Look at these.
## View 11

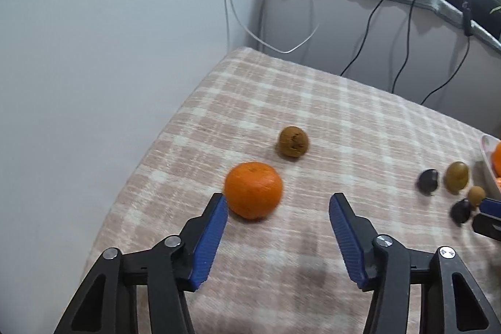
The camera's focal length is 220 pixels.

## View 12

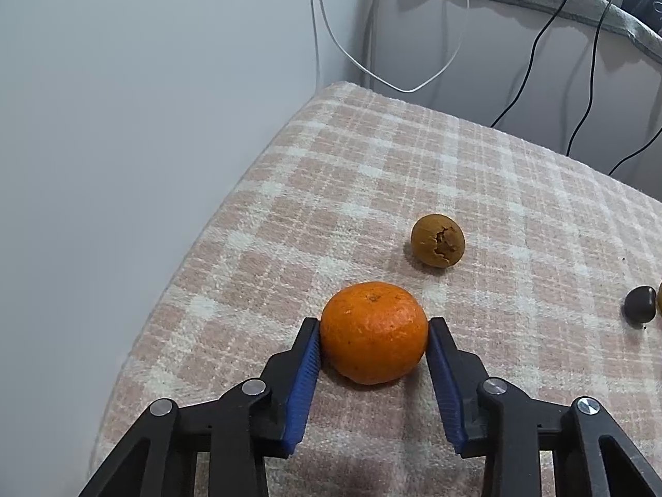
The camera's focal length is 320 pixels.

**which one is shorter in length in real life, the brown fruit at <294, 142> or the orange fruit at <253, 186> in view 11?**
brown fruit

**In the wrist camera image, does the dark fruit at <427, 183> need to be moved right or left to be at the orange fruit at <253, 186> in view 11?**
left

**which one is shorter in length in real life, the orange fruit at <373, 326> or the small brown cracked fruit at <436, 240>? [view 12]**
small brown cracked fruit

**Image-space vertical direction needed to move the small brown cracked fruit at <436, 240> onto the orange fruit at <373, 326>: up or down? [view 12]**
down

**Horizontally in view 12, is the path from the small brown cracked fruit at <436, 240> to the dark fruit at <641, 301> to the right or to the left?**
right

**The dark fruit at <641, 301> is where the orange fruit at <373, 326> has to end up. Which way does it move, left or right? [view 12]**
right

